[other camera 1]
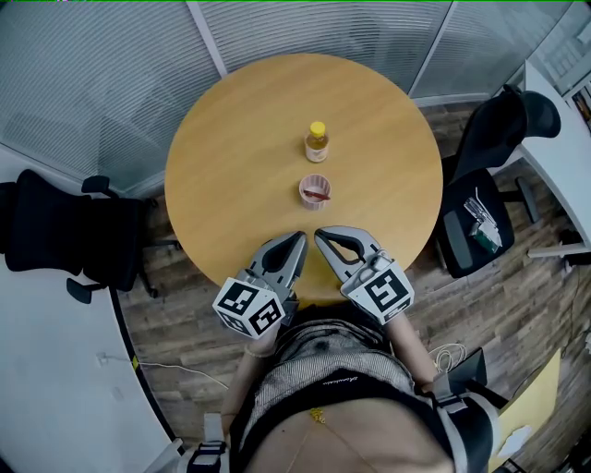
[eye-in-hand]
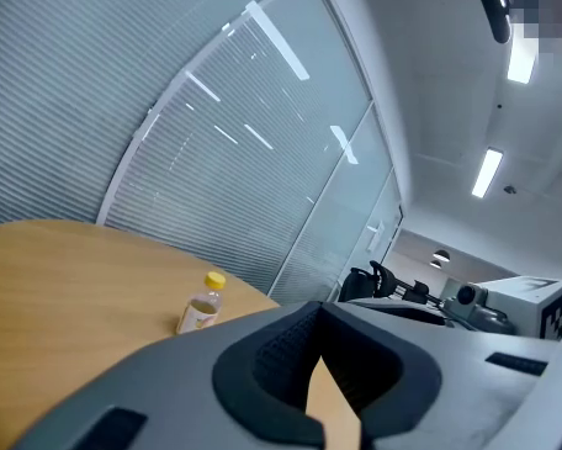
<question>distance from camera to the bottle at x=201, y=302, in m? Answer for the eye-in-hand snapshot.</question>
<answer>About 0.37 metres</answer>
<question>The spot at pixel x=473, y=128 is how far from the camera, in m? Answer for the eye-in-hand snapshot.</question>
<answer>About 1.57 metres</answer>
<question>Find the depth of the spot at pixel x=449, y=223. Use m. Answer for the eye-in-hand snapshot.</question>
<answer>About 2.94 metres</answer>
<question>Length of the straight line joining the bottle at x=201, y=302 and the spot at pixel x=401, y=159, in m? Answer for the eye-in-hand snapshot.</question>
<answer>About 2.81 metres</answer>
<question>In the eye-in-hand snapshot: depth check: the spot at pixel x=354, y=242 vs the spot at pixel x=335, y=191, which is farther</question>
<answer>The spot at pixel x=354, y=242</answer>
